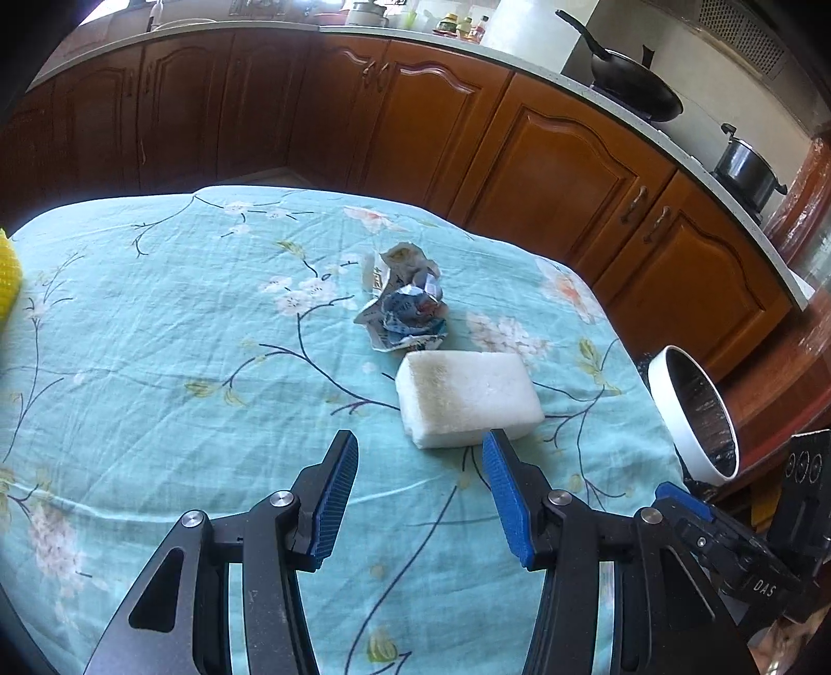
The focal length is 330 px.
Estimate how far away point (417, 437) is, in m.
0.17
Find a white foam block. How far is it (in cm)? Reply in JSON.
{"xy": [454, 397], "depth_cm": 18.0}
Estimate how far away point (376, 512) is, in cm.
15.5
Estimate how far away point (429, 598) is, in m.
0.13
